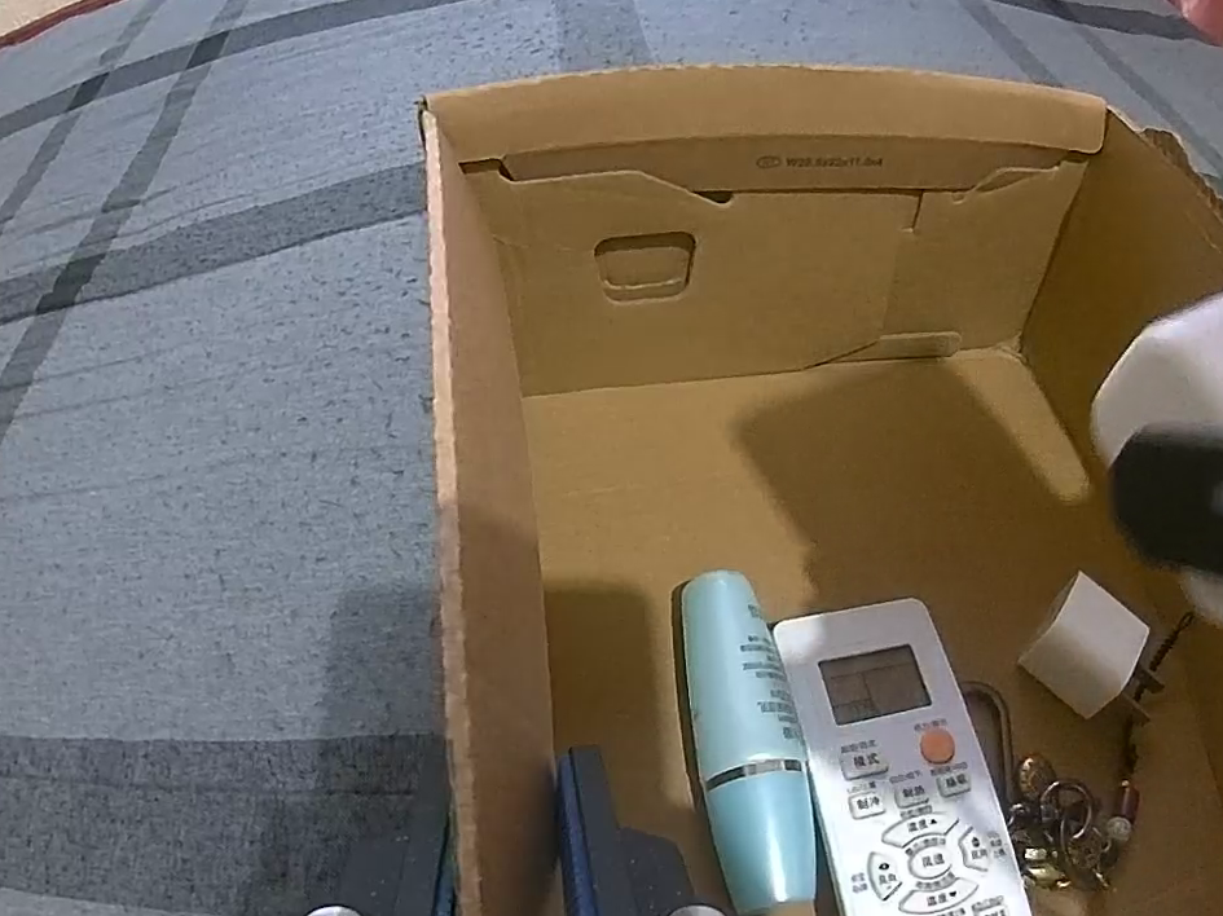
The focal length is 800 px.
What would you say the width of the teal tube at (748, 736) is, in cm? roughly 2.9 centimetres
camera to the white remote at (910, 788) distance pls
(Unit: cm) Approximately 17.1 centimetres.
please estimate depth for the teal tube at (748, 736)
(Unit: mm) Somewhere near 179 millimetres.
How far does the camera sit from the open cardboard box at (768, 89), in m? Its depth is about 0.176 metres.
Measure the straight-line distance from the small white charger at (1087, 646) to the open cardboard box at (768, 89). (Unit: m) Around 0.173 metres, point to point.
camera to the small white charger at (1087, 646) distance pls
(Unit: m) The camera is 0.174 metres from the small white charger at (1087, 646).
